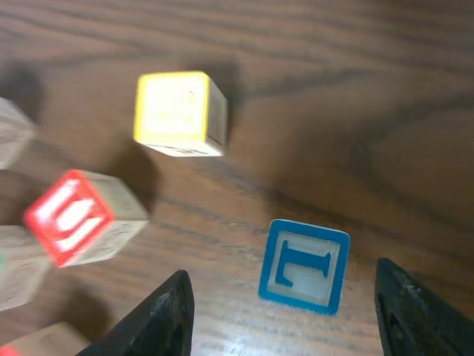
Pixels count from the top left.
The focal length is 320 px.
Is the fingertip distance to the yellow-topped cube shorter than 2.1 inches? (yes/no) no
